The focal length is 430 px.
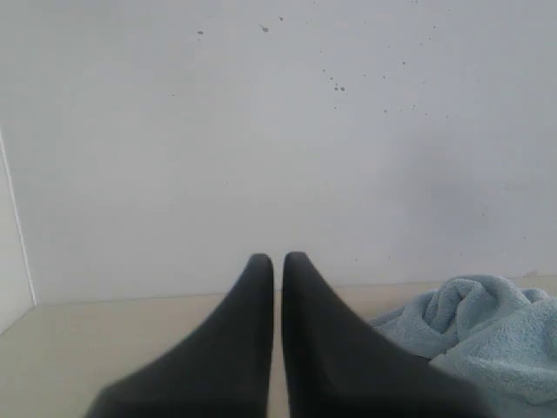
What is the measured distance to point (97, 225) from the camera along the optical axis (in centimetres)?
70.2

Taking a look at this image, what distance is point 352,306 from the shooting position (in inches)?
25.52

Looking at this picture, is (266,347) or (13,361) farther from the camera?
(13,361)

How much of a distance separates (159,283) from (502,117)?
60.3 cm

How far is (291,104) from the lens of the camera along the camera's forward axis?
652 mm

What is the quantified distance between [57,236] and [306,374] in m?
0.74

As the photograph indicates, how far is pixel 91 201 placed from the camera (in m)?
0.69

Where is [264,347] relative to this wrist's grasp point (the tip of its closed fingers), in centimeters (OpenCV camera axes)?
(-0.4, -0.6, -4.8)

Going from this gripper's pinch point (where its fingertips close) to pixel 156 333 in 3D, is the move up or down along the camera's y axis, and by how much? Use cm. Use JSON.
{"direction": "down", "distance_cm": 17.4}

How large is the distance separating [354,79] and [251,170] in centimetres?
20.9

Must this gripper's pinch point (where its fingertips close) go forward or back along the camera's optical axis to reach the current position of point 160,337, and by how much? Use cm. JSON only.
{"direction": "forward", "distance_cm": 48.5}

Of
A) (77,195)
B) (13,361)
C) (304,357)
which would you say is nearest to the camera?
(304,357)

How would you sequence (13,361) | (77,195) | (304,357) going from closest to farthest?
(304,357) → (13,361) → (77,195)

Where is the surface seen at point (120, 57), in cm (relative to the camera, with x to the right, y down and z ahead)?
(-23.0, -19.5, 63.6)

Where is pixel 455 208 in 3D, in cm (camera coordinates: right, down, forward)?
(28.4, 3.0, 68.4)

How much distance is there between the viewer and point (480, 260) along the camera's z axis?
702 millimetres

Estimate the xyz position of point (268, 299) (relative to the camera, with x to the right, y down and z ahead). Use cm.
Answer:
(-0.2, 2.3, 9.0)

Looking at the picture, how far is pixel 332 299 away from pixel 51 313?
74.2cm

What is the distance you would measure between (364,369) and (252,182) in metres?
0.62

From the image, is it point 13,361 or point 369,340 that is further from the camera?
point 13,361

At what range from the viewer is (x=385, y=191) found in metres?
0.68

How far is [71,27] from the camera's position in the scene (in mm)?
629

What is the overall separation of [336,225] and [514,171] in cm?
28.5

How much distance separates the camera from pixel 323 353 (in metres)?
0.07

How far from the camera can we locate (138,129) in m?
0.66

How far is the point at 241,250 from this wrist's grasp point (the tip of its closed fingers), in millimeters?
594

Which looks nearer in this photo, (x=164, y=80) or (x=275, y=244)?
(x=164, y=80)
